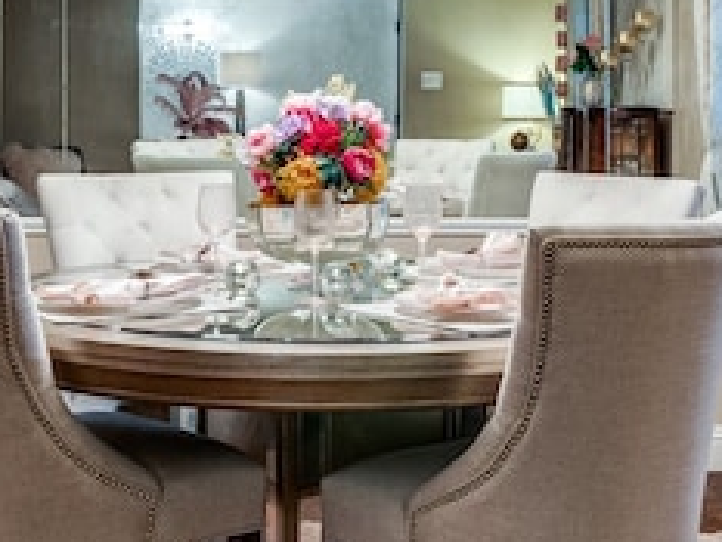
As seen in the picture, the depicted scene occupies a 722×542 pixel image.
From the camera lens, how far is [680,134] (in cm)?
473

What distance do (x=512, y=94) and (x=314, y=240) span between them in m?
2.20

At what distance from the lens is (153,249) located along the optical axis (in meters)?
3.87

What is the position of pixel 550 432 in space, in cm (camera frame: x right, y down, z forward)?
(30, 25, 227)

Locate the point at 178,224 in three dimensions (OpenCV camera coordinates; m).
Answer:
(-0.51, -0.13, 3.95)

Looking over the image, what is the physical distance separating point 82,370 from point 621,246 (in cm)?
96

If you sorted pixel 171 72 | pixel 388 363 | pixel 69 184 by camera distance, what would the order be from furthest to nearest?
pixel 171 72, pixel 69 184, pixel 388 363

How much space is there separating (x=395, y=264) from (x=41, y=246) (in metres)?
1.73

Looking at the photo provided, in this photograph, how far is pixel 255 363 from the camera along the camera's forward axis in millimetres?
2345

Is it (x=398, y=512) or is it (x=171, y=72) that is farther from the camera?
(x=171, y=72)

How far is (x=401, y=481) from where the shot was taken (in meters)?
2.58

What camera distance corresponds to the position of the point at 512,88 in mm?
4742

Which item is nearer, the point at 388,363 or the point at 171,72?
the point at 388,363

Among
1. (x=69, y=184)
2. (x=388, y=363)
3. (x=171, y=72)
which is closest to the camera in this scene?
(x=388, y=363)

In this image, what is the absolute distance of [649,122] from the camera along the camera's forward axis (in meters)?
4.71

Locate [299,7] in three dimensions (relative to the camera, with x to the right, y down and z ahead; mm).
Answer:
(-208, -885, 4667)

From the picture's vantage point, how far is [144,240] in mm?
3859

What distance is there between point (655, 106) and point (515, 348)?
104 inches

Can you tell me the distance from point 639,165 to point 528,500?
2630mm

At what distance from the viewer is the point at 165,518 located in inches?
100

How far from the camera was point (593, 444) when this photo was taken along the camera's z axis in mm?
2275

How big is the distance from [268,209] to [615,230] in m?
0.79
